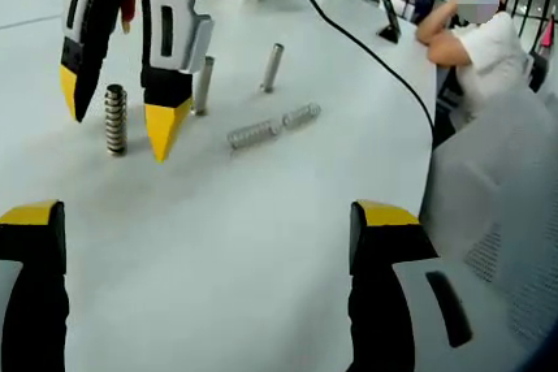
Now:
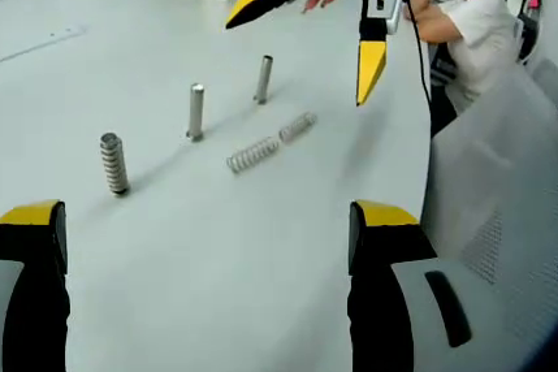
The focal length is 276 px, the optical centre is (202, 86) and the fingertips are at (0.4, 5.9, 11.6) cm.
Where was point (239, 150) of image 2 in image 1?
[242, 127]
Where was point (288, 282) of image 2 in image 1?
[281, 266]
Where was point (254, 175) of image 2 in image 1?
[255, 156]
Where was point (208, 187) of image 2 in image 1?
[208, 161]
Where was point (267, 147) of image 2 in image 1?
[269, 129]
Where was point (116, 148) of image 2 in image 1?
[121, 100]
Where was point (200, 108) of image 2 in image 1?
[207, 83]
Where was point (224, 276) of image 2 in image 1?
[214, 250]
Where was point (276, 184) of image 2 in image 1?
[275, 166]
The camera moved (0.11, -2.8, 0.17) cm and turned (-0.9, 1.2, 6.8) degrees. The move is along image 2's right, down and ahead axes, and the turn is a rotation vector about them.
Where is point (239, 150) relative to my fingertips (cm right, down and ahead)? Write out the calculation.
In image 1: (242, 127)
Lens distortion: small
Corrected for the turn = (242, 127) rotated by (0.9, -1.2, -6.8) degrees = (240, 118)
Shift in y = 118 - 150 = -32 px
Pixels from centre = 118 - 86 = 32 px
Depth = (focal length × move down - pixels from centre × move ahead) / shift = (276 × (-2.8) - 32 × 0.17) / (-32) = (-772.8 - 5.44) / (-32) = -778.24 / (-32) = 24.3 cm
Right of the camera ≈ 3.4 cm
Down from the camera ≈ 5.8 cm
From the fingertips = (right, down, depth) - fingertips = (3.4, 5.8, 24.3) - (0.4, 5.9, 11.6) = (3.0, -0.1, 12.7) cm
Between the fingers? no
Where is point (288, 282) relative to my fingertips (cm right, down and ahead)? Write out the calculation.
In image 1: (281, 266)
Lens distortion: too large to triangulate
Depth ≈ 14.1 cm
Right of the camera ≈ 5.7 cm
Down from the camera ≈ 13.0 cm
From the fingertips = (right, down, depth) - fingertips = (5.7, 13.0, 14.1) - (0.4, 5.9, 11.6) = (5.3, 7.1, 2.5) cm
Between the fingers? no
